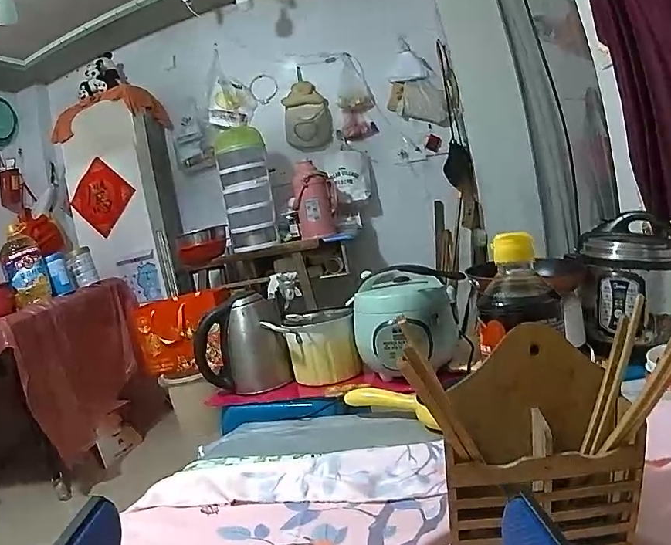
The surface at (286,60) lies at roughly 2407 mm from the camera.
The range from the camera to the surface at (280,390) is 1019 mm.
The distance from the camera to the surface at (530,14) is 1943 mm.
